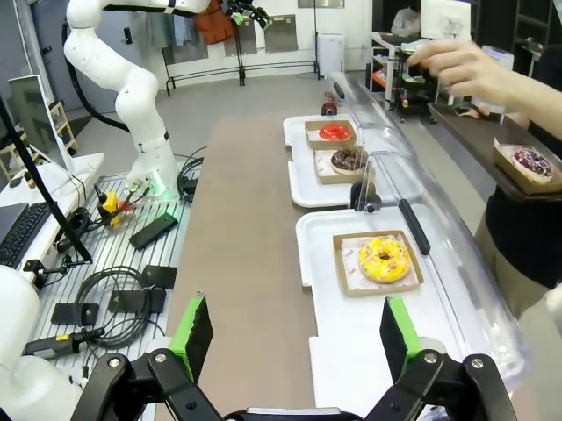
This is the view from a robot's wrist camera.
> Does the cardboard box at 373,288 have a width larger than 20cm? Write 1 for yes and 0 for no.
0
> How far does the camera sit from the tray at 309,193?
73.1cm.
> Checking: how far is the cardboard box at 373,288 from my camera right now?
53.3cm.
